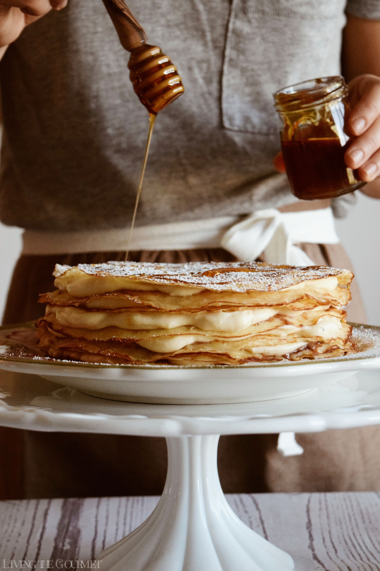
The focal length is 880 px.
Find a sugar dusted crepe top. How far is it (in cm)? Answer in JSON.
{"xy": [193, 277], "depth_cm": 53.9}
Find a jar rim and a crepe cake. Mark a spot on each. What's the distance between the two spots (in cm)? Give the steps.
Jar rim: pixel (310, 93), depth ≈ 67.2 cm
Crepe cake: pixel (196, 314), depth ≈ 51.6 cm
Gap across the image ≈ 18.6 cm
Depth gap = 67.2 - 51.6 = 15.6 cm
Distance = √(gap across the image² + depth gap²) = √(18.6² + 15.6²) = 24.3 cm
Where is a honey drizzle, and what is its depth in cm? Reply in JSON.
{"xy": [141, 181], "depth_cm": 66.4}
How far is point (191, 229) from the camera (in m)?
0.81
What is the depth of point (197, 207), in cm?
80.0
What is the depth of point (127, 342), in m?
0.52
